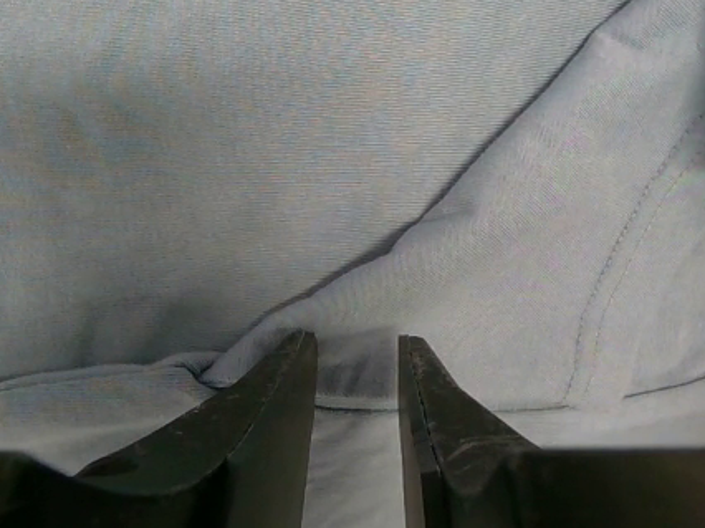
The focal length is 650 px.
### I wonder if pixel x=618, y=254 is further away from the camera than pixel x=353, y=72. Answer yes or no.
Yes

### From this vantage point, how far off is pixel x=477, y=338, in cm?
17.8 cm

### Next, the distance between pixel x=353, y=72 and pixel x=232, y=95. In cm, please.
2.7 cm

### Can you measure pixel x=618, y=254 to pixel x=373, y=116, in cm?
8.8 cm

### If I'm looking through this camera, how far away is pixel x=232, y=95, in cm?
13.5 cm

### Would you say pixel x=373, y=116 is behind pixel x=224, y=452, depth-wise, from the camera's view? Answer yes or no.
Yes

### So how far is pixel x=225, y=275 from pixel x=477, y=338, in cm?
7.2 cm

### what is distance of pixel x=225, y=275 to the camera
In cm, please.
14.6 cm

